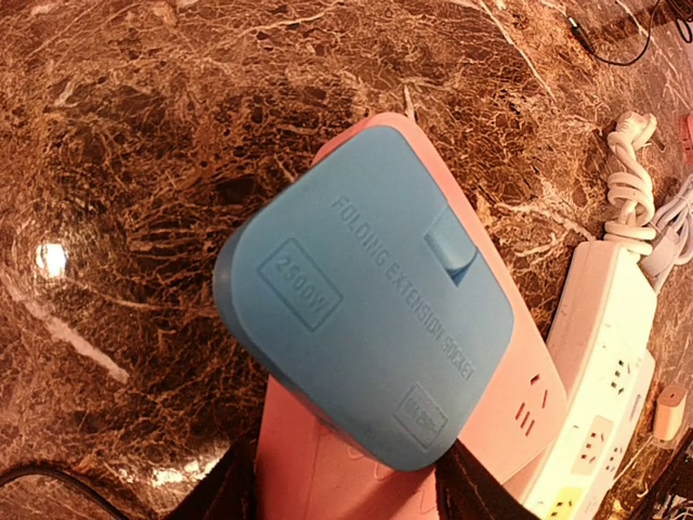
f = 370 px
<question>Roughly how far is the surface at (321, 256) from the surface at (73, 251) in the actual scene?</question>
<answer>Best guess: 8.3 cm.</answer>
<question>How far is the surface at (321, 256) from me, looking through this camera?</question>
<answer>Depth: 6.3 cm.</answer>
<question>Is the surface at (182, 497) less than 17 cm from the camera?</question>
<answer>Yes.</answer>
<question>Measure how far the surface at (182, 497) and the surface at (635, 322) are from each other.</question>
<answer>Straight line: 23.5 cm.</answer>
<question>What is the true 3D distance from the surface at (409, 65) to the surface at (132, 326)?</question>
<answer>About 14.0 cm.</answer>
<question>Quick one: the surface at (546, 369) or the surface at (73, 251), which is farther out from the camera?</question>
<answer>The surface at (546, 369) is farther.</answer>
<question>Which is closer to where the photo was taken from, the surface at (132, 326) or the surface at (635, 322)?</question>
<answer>Going with the surface at (132, 326).</answer>
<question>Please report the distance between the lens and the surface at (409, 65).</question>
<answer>Maybe 13.5 cm.</answer>
